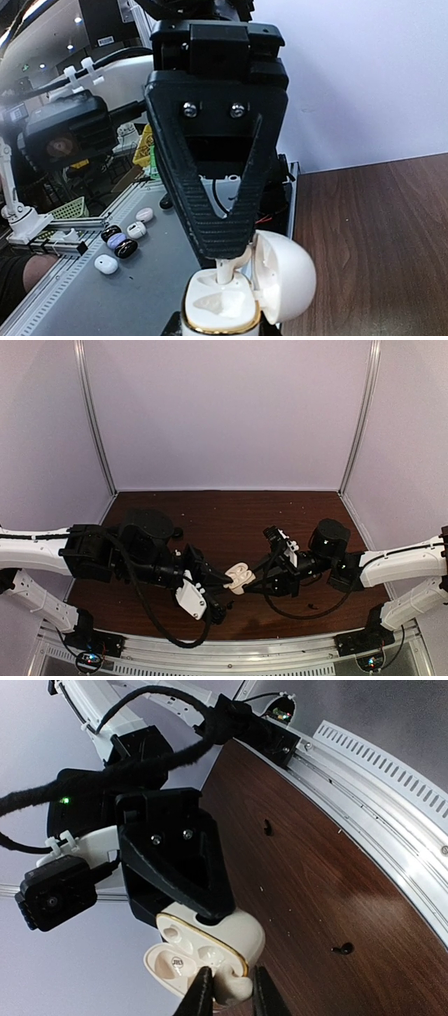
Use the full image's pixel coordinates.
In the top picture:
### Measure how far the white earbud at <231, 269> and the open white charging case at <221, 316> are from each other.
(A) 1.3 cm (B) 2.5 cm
(B) 2.5 cm

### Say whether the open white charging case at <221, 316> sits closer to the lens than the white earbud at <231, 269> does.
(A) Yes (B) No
(A) Yes

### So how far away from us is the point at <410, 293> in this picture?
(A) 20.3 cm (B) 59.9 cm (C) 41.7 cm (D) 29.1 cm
(D) 29.1 cm

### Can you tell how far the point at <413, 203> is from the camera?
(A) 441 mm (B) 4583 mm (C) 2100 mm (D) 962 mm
(A) 441 mm

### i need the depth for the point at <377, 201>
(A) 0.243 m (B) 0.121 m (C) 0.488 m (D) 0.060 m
(C) 0.488 m

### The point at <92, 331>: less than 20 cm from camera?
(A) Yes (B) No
(B) No

